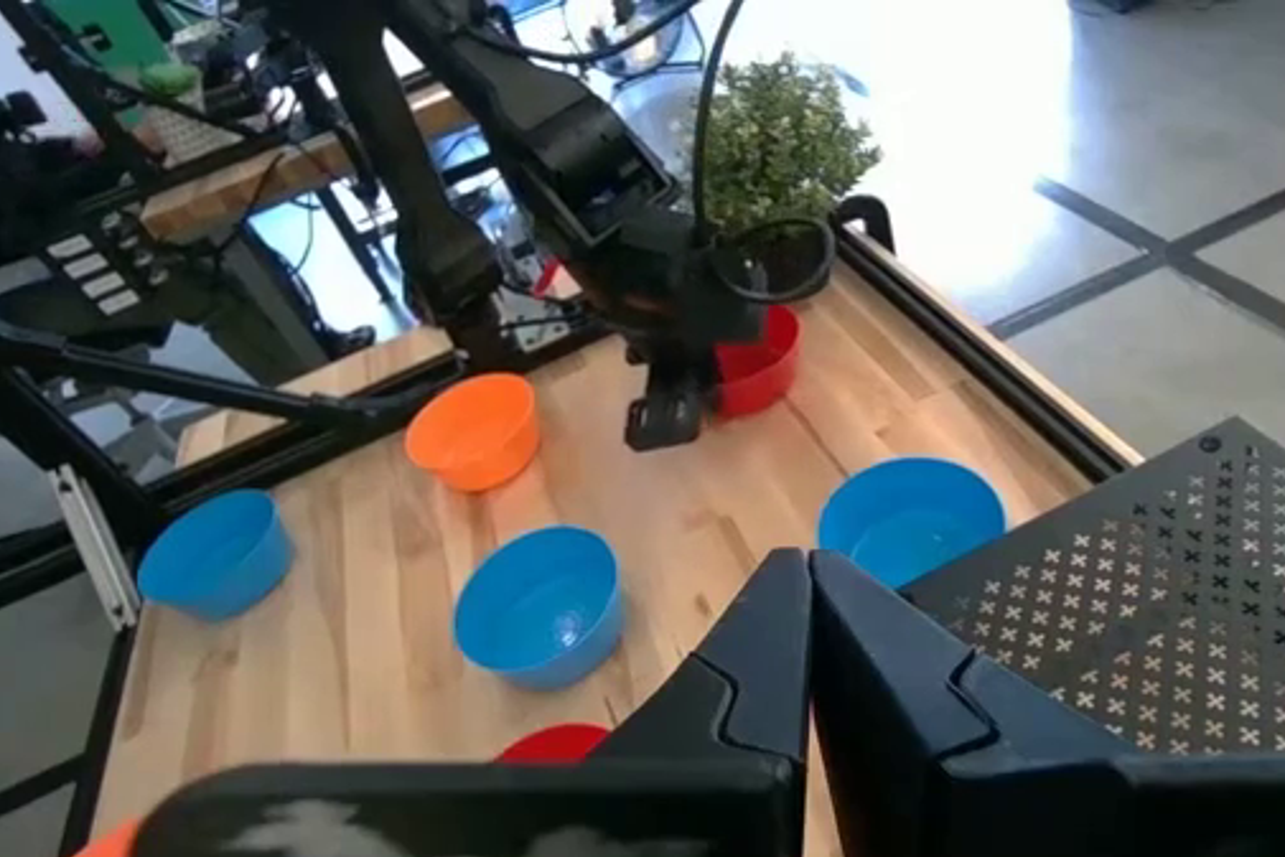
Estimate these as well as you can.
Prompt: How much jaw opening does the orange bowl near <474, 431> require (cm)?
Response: I'd estimate 11 cm.

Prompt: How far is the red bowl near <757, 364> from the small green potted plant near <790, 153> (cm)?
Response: About 17 cm apart.

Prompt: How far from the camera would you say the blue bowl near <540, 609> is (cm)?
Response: It's 60 cm away.

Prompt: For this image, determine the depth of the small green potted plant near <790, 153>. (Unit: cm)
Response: It's 67 cm away.

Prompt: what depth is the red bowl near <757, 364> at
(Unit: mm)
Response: 718 mm, roughly.

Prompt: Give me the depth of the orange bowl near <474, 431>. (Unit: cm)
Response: Somewhere near 75 cm.

